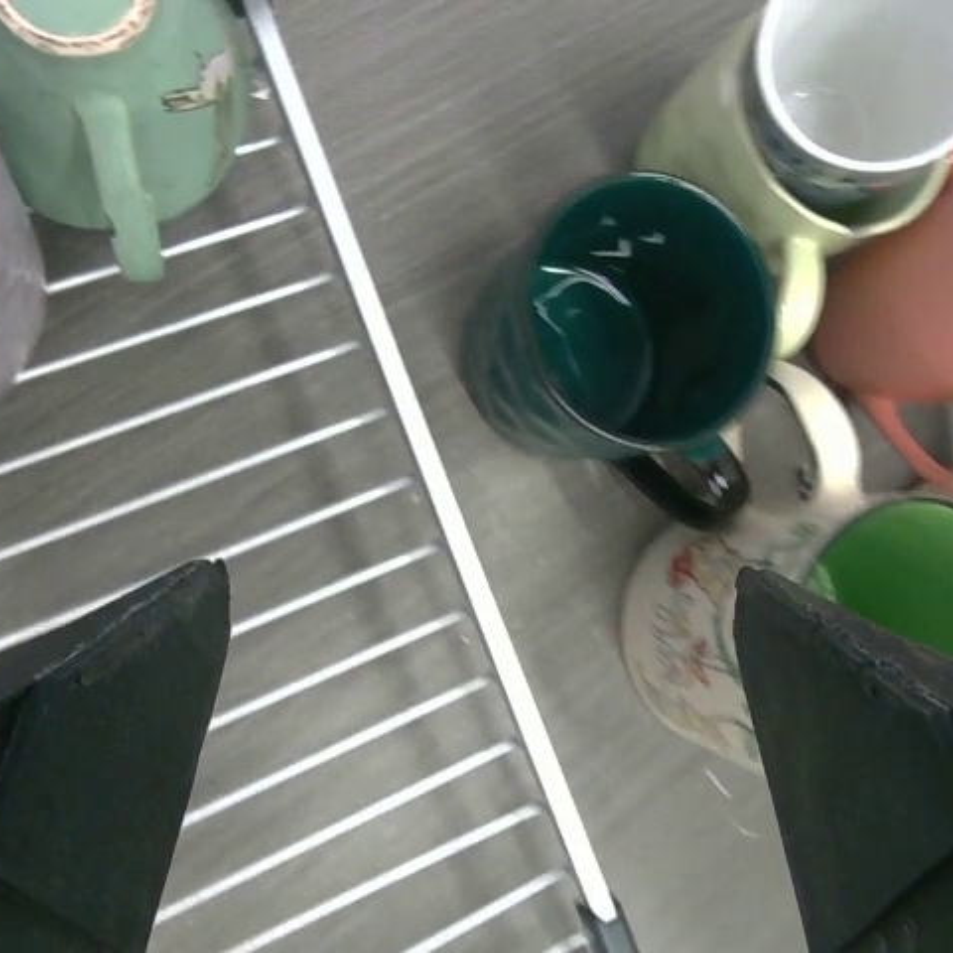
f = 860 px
left or right from the gripper to the rack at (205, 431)	left
tool tip to the pale green mug at (106, 78)	0.16 m
approach-axis distance from fingertips to the rack	0.13 m
